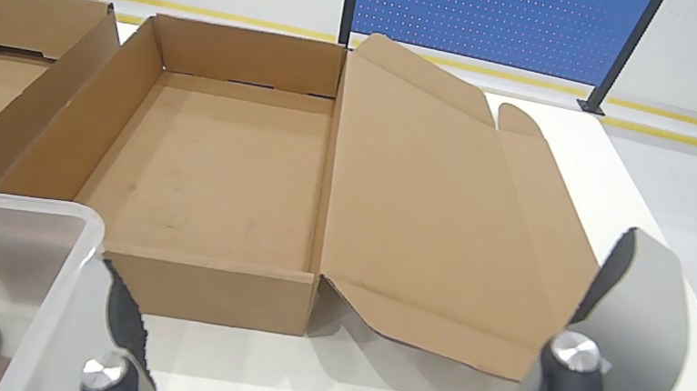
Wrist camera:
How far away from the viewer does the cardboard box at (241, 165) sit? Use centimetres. 41.6
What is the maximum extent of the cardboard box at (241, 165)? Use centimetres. 48.5
